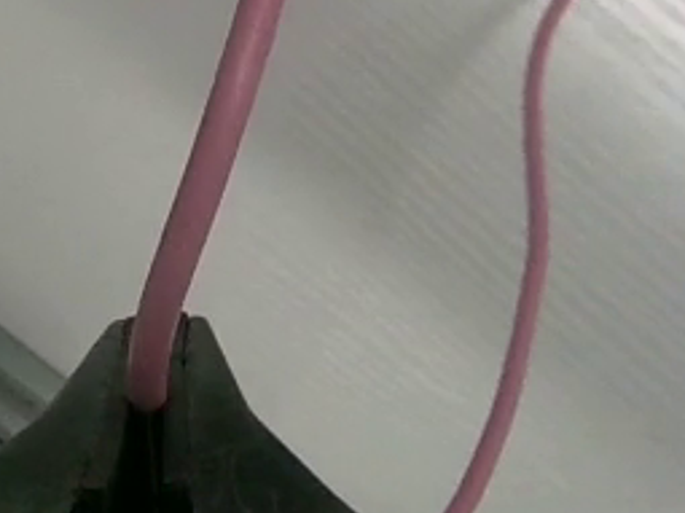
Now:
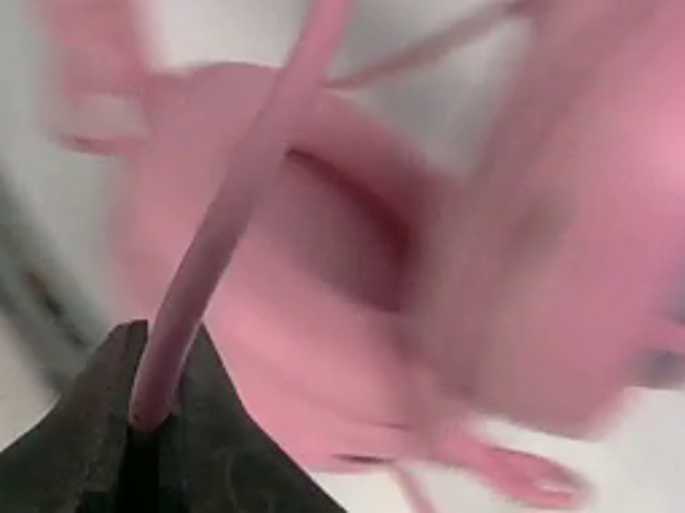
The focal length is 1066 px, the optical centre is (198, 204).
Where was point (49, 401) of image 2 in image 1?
out of view
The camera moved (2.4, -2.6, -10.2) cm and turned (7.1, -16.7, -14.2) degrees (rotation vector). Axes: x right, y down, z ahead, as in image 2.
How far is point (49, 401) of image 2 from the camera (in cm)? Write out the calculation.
Match in image 1: out of view, so can't triangulate
Depth by eye ~ 42.8 cm
